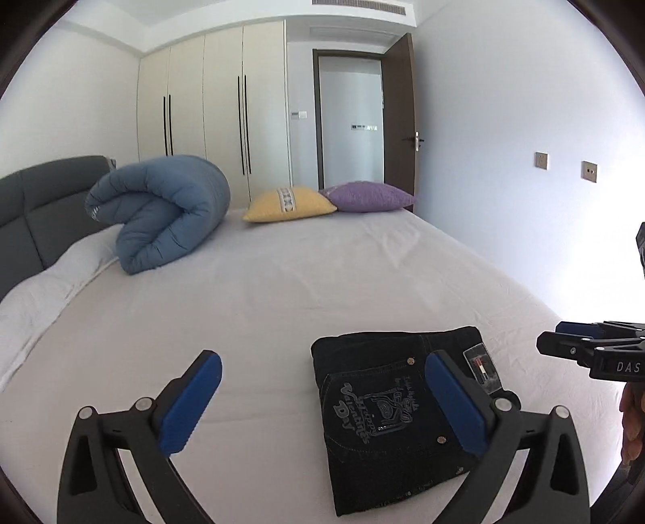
<question>Given the yellow pillow at x=288, y=204 and the rolled blue duvet at x=161, y=214, return the one closer to the camera.</question>
<answer>rolled blue duvet</answer>
<question>Is the wardrobe at x=214, y=105 less than 4 meters from the camera? (Y/N)</question>
<answer>Y.</answer>
<question>Tell me the distance from the viewpoint to the purple pillow at x=369, y=196. I need it in m.</question>
<answer>1.007</answer>
<question>depth check: the spot at pixel x=131, y=358 vs the spot at pixel x=214, y=121, which is farther</question>
<answer>spot at pixel x=214, y=121</answer>
<question>Compute the depth of the spot at pixel x=271, y=438 in camera coordinates. I need it in m.</question>
<answer>0.280</answer>
<question>Need depth of the spot at pixel x=330, y=135 from the camera. I need it in m.</question>
<answer>2.812</answer>
<question>Please determine whether the spot at pixel x=172, y=134 is closer to the camera than the spot at pixel x=326, y=75. (Y/N)</question>
<answer>Y.</answer>
